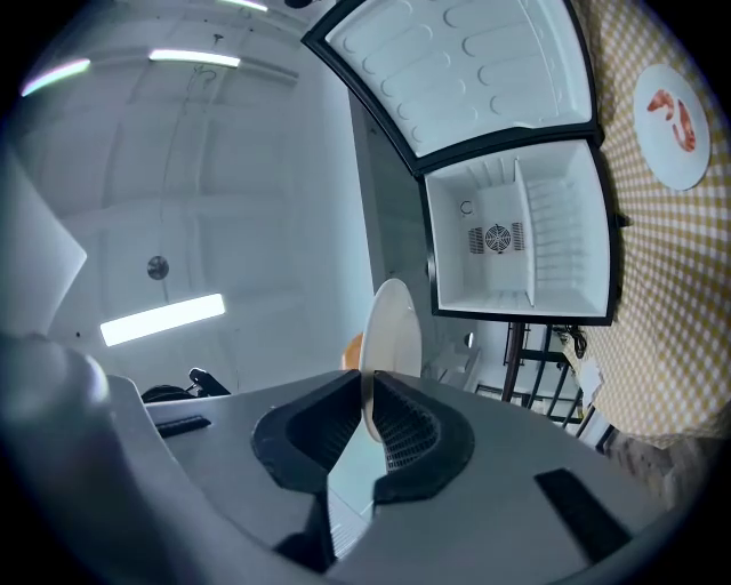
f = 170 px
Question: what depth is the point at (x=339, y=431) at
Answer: Approximately 0.08 m.

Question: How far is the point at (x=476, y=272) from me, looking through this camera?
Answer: Approximately 0.56 m.

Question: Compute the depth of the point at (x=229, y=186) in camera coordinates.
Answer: Approximately 1.85 m.

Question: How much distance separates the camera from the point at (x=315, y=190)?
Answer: Approximately 2.11 m.

